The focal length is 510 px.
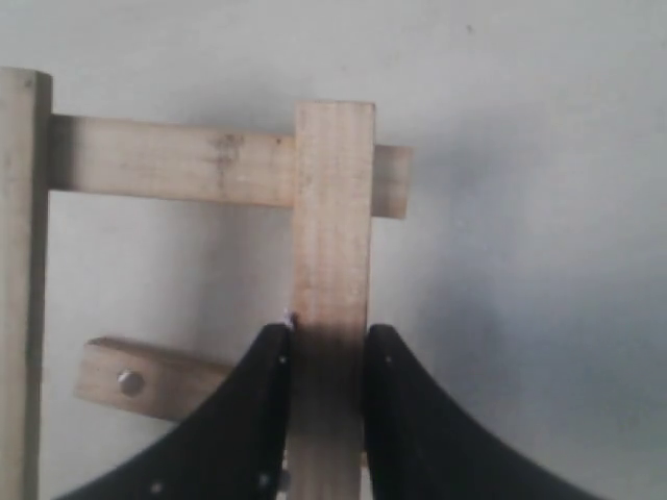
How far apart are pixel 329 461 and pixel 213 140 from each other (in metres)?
0.071

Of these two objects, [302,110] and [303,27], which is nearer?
[302,110]

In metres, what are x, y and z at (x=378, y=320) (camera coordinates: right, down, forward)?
(0.015, 0.029, 0.164)

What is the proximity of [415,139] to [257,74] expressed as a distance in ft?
0.179

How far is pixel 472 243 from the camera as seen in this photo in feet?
0.533

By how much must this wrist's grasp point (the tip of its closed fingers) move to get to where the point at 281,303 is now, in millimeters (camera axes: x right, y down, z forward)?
(-16, -8, 45)

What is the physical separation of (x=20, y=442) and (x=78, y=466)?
0.220 ft

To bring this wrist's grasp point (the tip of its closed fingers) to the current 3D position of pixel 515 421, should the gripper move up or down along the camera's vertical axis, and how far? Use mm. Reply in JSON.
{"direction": "down", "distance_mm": 28}

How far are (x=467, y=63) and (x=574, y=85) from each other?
34mm

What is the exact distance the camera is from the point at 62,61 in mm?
168

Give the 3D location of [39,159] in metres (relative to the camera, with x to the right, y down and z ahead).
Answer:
(-0.061, -0.014, 0.107)

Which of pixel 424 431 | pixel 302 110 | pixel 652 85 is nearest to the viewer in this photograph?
pixel 424 431

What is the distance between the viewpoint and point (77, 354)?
169 millimetres

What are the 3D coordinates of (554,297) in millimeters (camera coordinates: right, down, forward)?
(70, 21, 161)

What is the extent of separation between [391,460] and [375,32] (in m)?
0.134

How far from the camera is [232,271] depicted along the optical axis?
0.166m

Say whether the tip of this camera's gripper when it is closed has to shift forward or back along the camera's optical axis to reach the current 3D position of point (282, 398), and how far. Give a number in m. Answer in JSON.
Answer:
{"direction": "back", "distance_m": 0.036}

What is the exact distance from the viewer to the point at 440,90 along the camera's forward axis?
0.163 meters

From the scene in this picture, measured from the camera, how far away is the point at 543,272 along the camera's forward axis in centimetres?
16.2

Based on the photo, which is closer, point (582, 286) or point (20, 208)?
point (20, 208)

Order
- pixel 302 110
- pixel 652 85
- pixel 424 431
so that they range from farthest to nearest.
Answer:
pixel 652 85, pixel 302 110, pixel 424 431

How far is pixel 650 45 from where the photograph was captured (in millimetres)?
160

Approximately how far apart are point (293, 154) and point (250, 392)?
0.052 meters

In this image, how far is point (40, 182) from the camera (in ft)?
0.356

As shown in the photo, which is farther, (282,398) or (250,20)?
(250,20)

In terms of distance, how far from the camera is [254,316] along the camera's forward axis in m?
0.166

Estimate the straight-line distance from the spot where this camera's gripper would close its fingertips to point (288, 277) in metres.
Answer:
0.050
